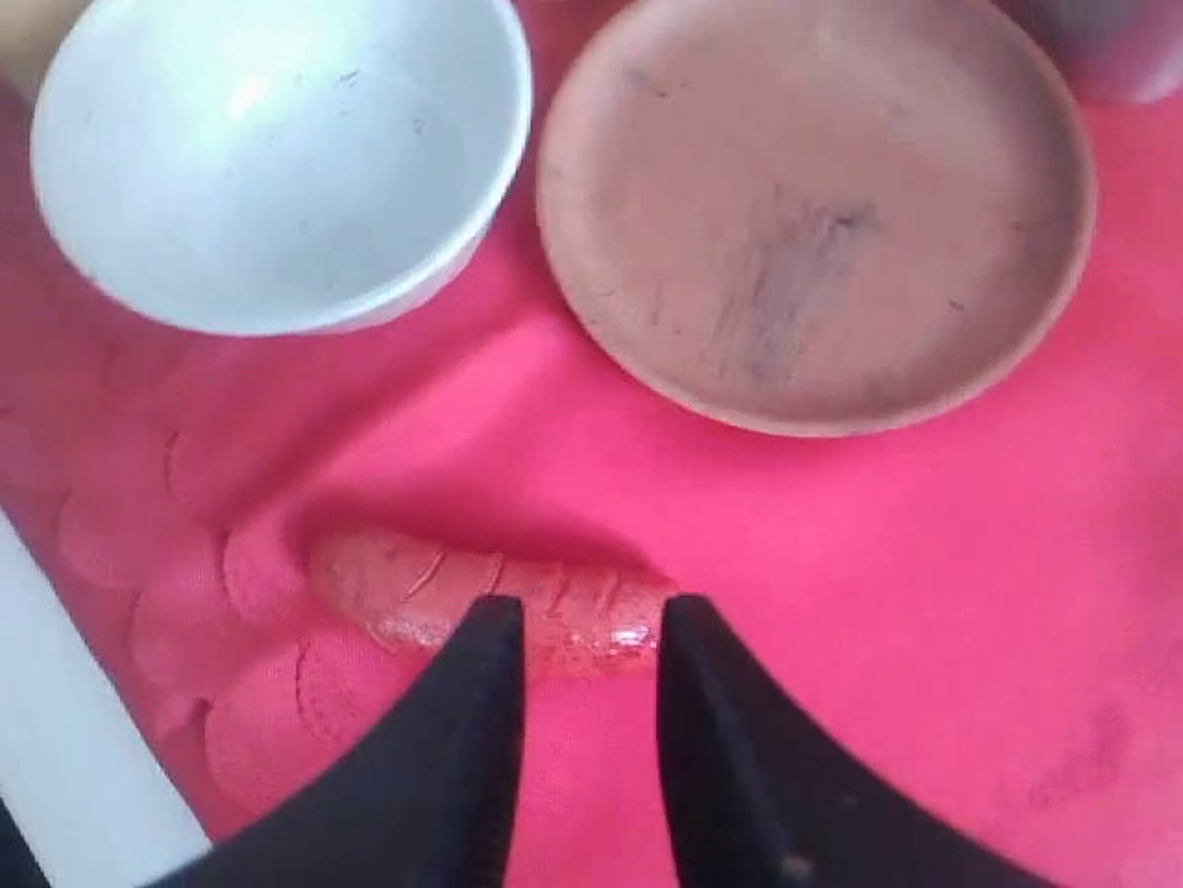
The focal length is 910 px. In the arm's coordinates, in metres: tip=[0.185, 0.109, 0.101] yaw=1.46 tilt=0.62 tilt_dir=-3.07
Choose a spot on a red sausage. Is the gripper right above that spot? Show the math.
Red sausage: at (403, 587)
Where the gripper would land: (638, 655)
Offset right in the picture ≈ -0.056 m
Offset up in the picture ≈ 0.016 m
Picture right, in the arm's axes = (cos(yaw), sin(yaw)) = (cos(1.46), sin(1.46)) = (0.111, 0.994)
Picture up, in the arm's axes = (-sin(yaw), cos(yaw)) = (-0.994, 0.111)
Move = offset right * picture right + offset up * picture up = -0.056 * (0.111, 0.994) + 0.016 * (-0.994, 0.111) = (-0.022, -0.054) m
Target = tip + move = (0.185, 0.109) + (-0.022, -0.054) = (0.163, 0.055) m
Length of the move = sqrt((-0.022)^2 + (-0.054)^2) = 0.058 m
Lined up (within 0.02 m)? 0.058 >= 0.02, so no
